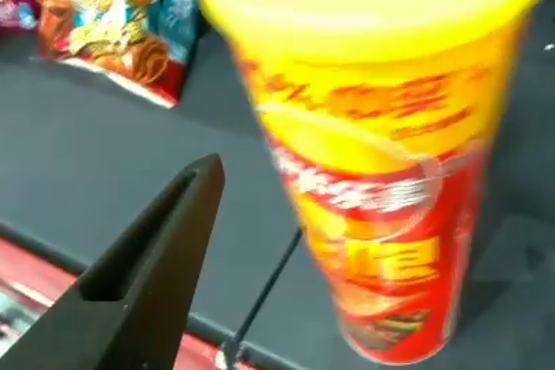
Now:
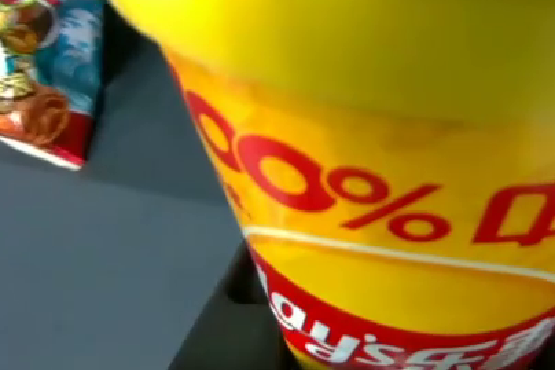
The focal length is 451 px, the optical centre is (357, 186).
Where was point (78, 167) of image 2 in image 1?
[172, 105]
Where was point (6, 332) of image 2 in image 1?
[110, 225]
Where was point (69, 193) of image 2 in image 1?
[163, 125]
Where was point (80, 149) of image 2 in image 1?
[174, 91]
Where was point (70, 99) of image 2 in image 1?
[170, 48]
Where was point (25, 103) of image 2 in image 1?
[136, 48]
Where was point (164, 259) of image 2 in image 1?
[234, 185]
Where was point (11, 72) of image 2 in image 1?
[128, 21]
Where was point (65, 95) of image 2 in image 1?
[166, 44]
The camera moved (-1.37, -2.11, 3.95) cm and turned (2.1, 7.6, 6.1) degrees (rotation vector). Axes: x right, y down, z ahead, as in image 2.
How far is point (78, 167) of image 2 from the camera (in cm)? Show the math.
Same point in image 1: (172, 105)
Lens distortion: small
With the camera's turn undone = (172, 105) rotated by (-2.1, -7.6, -6.1) degrees = (92, 142)
Shift in y = 142 - 167 = -25 px
Pixels from centre = 142 - 186 = -44 px
Depth = (focal length * move down - pixels from centre * move ahead) / shift = (451 * (-2.11) - (-44) * 3.95) / (-25) = (-951.61 - (-173.8)) / (-25) = -777.81 / (-25) = 31.1 cm
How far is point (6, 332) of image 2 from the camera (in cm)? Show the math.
Same point in image 1: (110, 225)
Lens distortion: small
With the camera's turn undone = (110, 225) rotated by (-2.1, -7.6, -6.1) degrees = (31, 278)
Shift in y = 278 - 332 = -54 px
Pixels from centre = 278 - 186 = 92 px
Depth = (focal length * move down - pixels from centre * move ahead) / shift = (451 * (-2.11) - 92 * 3.95) / (-54) = (-951.61 - 363.4) / (-54) = -1315.01 / (-54) = 24.4 cm
